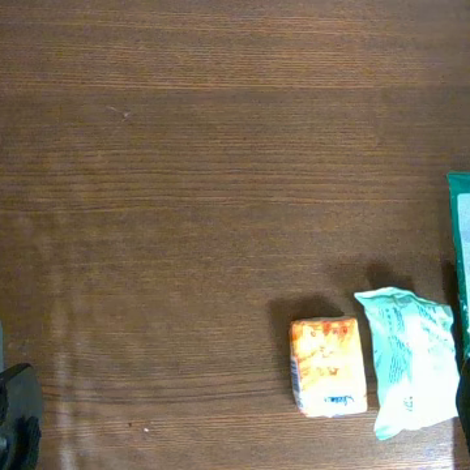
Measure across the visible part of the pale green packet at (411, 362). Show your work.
True size ≈ 11.1 cm
Edge pixels: (401, 291), (421, 427)
Apparent size = √((421 − 401)² + (427 − 291)²) = 137 px
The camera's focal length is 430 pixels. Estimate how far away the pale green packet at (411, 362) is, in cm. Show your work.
Distance = focal length × true size / apparent size = 430 × 11.1 / 137 = 34.8 cm
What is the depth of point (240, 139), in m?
0.371
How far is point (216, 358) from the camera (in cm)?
35.6
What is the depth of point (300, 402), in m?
0.338
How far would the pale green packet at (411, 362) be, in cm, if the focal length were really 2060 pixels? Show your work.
Distance = focal length × true size / apparent size = 2060 × 11.1 / 137 = 166.9 cm
